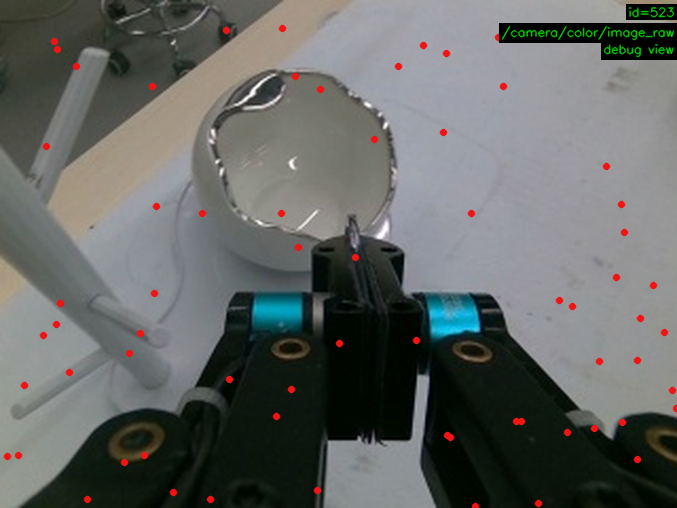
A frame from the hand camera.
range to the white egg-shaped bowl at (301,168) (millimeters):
348
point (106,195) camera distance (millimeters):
376
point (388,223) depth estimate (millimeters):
370
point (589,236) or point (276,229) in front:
point (276,229)
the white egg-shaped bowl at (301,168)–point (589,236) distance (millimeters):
250
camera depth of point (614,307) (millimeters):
365
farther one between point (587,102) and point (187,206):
point (587,102)
